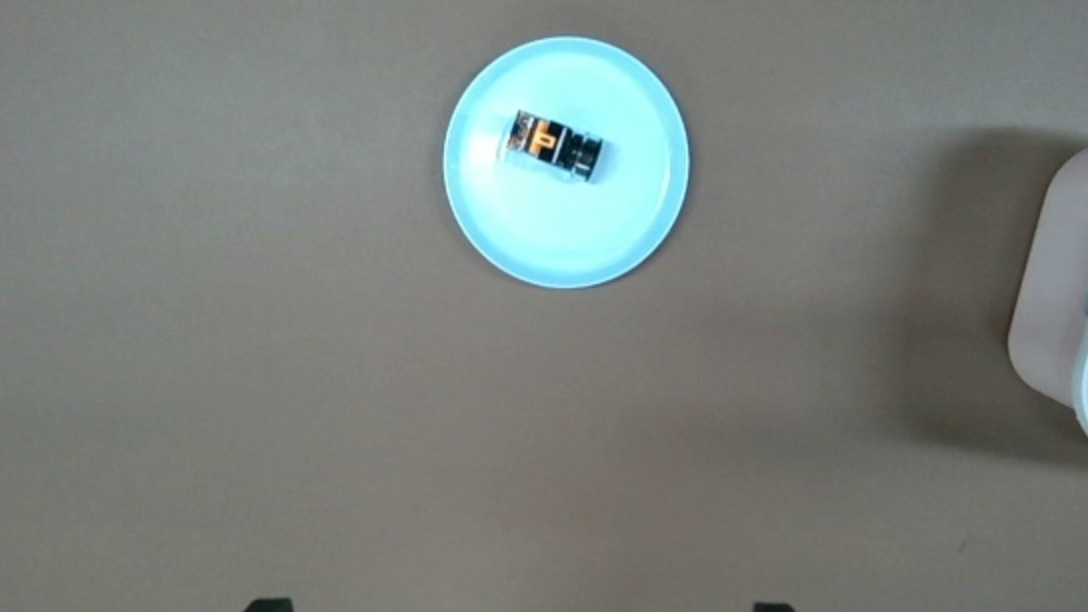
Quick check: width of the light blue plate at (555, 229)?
About 0.184 metres, judging by the image.
